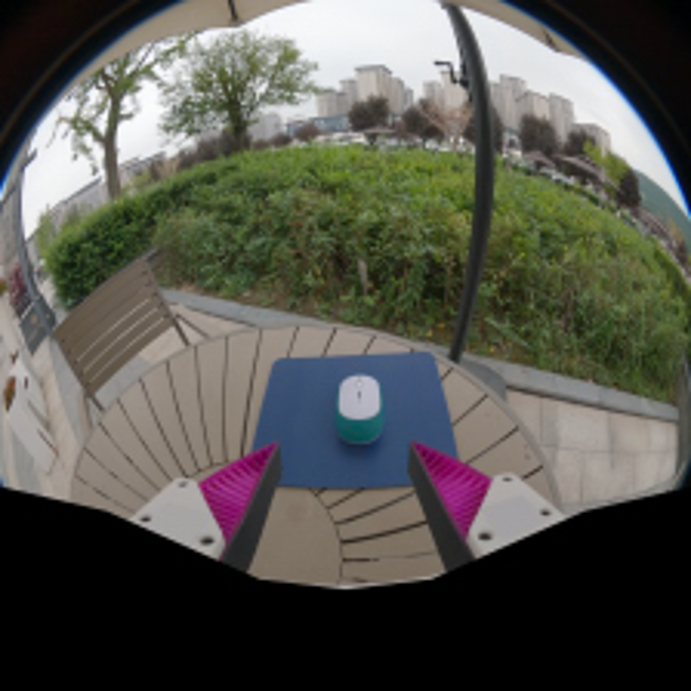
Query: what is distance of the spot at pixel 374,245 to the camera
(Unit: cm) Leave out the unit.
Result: 146.5
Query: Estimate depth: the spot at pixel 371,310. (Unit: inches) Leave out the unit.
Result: 62.8
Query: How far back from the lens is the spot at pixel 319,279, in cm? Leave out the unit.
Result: 166.6
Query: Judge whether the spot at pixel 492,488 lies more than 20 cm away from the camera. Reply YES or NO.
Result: NO.
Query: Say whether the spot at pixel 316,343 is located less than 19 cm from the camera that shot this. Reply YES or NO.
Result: NO.
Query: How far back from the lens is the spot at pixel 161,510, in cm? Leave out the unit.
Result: 6.7
